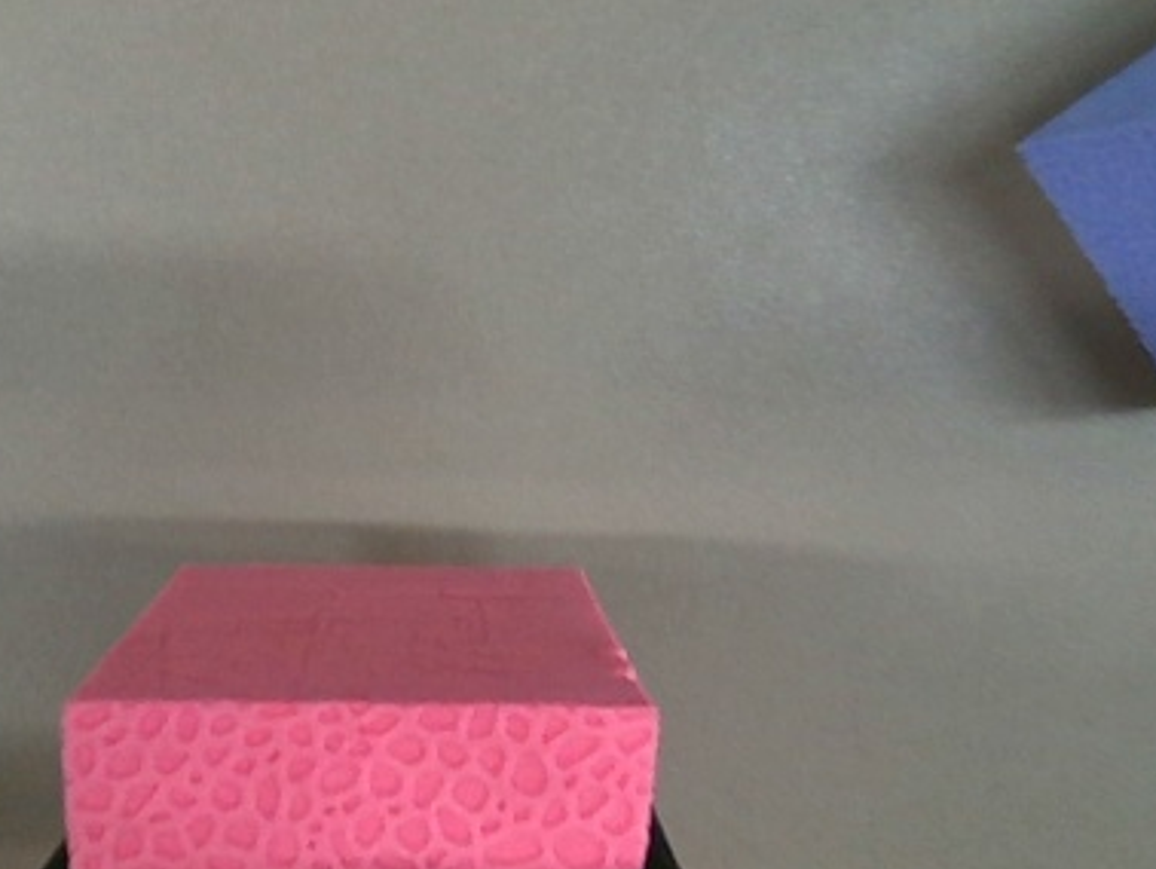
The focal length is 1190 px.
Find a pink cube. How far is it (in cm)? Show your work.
Pixel: (359, 790)
Opposite edges: (68, 839), (643, 839)
Span in pixels = 643 - 68 = 575 px
Actual span ≈ 5.9 cm
Distance = focal length · actual span / span in pixels = 1190 · 5.9 / 575 = 12.2 cm
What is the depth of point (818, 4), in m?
0.21
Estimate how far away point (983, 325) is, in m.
0.22
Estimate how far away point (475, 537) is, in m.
0.23
